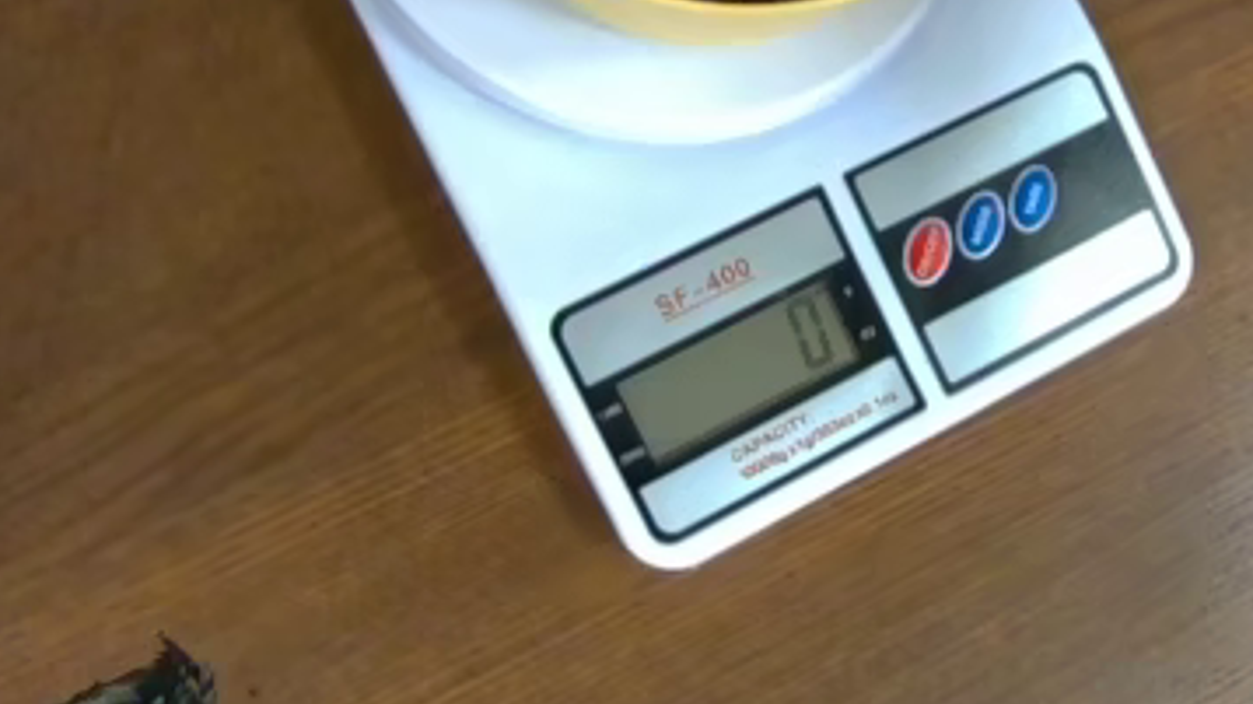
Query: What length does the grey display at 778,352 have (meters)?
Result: 0.051 m.
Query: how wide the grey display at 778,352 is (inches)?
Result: 0.7 in.
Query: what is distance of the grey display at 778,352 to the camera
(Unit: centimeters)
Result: 25.3 cm.
